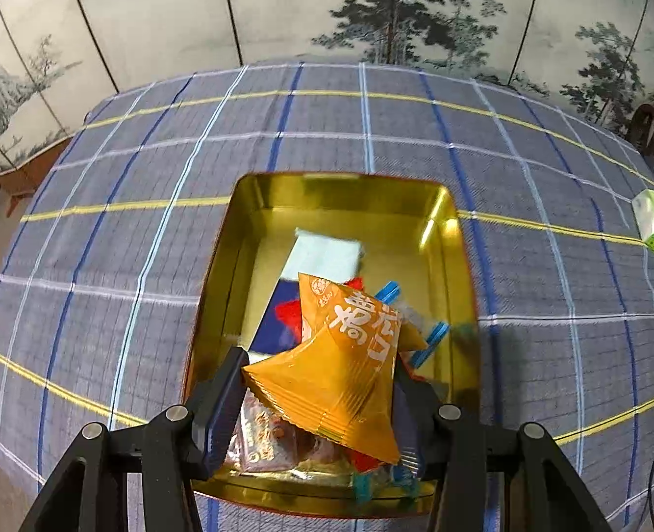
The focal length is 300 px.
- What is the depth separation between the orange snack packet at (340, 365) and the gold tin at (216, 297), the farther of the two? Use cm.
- 10.9 cm
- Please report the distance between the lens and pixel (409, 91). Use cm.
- 39.4 cm
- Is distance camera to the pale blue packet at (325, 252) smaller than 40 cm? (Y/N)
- Y
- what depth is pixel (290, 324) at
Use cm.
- 18.0 cm
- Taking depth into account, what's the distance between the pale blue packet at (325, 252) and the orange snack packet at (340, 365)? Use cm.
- 14.2 cm
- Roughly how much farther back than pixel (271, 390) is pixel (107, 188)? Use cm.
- 21.1 cm
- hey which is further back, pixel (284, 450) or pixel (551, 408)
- pixel (551, 408)
